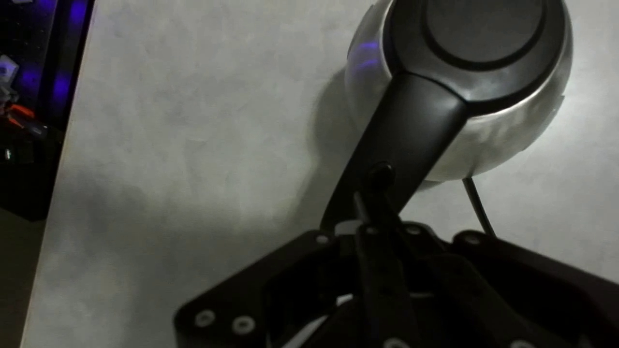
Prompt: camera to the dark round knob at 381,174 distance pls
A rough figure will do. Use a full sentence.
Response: The dark round knob at 381,174 has a depth from the camera of 18 cm.

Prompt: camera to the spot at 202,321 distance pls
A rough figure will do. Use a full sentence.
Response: The spot at 202,321 has a depth from the camera of 8 cm.

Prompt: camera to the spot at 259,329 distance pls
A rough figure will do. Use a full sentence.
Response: The spot at 259,329 has a depth from the camera of 9 cm.

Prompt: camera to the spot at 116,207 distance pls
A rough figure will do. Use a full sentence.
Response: The spot at 116,207 has a depth from the camera of 50 cm.

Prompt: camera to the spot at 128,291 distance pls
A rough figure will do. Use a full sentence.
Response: The spot at 128,291 has a depth from the camera of 50 cm.

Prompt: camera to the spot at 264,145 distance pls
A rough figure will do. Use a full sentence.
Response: The spot at 264,145 has a depth from the camera of 44 cm.

